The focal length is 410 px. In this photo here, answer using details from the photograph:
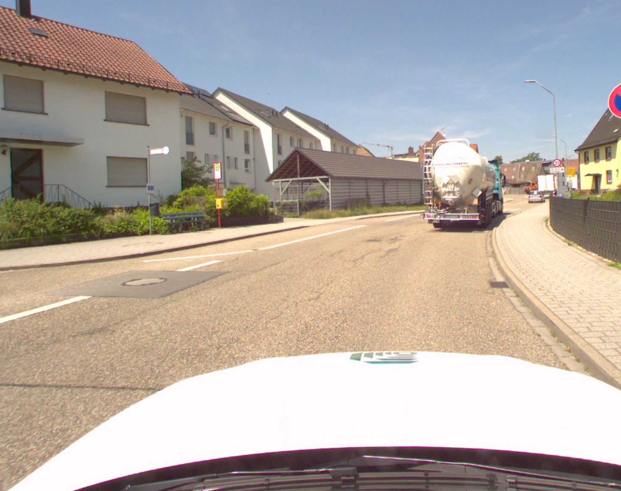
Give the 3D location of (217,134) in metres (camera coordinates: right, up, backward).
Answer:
(-7.72, 9.56, -36.61)

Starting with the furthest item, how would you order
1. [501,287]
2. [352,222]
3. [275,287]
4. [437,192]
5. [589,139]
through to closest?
1. [589,139]
2. [352,222]
3. [437,192]
4. [275,287]
5. [501,287]

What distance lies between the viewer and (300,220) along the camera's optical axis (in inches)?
953

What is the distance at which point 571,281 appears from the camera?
20.0ft

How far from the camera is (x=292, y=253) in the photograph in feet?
38.8

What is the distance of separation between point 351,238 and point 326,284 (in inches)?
317

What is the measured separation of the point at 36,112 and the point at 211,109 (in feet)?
68.6

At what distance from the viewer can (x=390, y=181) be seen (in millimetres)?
35085

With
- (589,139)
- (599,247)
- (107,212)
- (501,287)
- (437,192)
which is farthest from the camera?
(589,139)

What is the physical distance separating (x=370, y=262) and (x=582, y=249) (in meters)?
5.18

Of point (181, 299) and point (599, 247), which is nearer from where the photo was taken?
point (181, 299)

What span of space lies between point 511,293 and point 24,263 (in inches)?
415

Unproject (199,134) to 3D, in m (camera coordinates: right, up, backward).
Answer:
(-8.67, 8.90, -34.47)

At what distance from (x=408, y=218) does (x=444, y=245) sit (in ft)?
46.7

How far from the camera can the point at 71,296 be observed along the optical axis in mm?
7385

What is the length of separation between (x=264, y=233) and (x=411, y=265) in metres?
9.48

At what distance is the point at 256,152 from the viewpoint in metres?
41.9

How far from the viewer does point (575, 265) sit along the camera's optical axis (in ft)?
24.0

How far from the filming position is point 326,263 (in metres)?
9.71

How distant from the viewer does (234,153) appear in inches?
1534

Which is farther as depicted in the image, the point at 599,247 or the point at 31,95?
the point at 31,95

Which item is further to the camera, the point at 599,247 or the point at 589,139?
the point at 589,139

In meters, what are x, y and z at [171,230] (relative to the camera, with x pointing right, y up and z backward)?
(-5.28, 0.66, -17.55)
